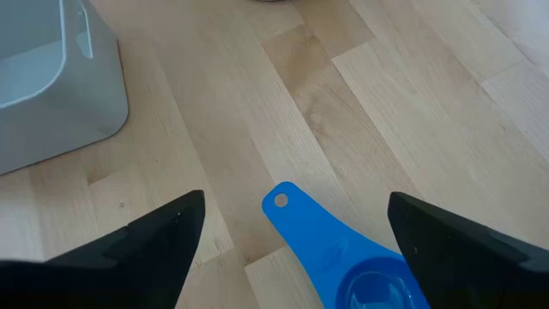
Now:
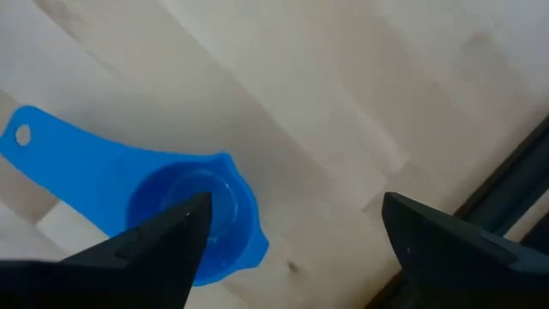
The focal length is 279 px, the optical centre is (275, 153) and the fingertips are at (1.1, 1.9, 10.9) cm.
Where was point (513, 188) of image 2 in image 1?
out of view
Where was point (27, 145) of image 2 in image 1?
[282, 207]
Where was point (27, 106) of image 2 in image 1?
[288, 182]
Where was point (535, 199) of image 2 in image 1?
out of view
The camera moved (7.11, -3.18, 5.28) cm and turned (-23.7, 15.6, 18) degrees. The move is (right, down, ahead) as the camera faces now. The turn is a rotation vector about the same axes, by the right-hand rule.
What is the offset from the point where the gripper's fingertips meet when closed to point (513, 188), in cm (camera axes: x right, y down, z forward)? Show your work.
In image 1: out of view, so can't triangulate
Depth ≈ 18.0 cm
Right of the camera ≈ 15.6 cm
Down from the camera ≈ 2.3 cm
From the fingertips = (right, down, depth) - fingertips = (15.6, 2.3, 18.0) - (1.1, 1.9, 10.9) = (14.5, 0.4, 7.1) cm
If I closed now, would that point be between the fingertips? no
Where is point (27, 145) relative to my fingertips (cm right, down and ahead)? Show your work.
In image 1: (282, 207)
Lens distortion: small
Corrected for the turn = (282, 207) rotated by (23.7, -15.6, -18) degrees = (203, 98)
Parallax in x = 203 - 27 = 176 px
Pixels from centre = 203 - 275 = -72 px
Depth = (focal length · move right - pixels from centre · move ahead) / parallax = (279 · 7.11 - (-72) · 5.28) / 176 = (1983.69 - (-380.16)) / 176 = 2363.85 / 176 = 13.4 cm
Right of the camera ≈ -12.1 cm
Down from the camera ≈ -0.4 cm
From the fingertips = (right, down, depth) - fingertips = (-12.1, -0.4, 13.4) - (1.1, 1.9, 10.9) = (-13.2, -2.3, 2.5) cm
If I closed now, would that point be between the fingertips? no
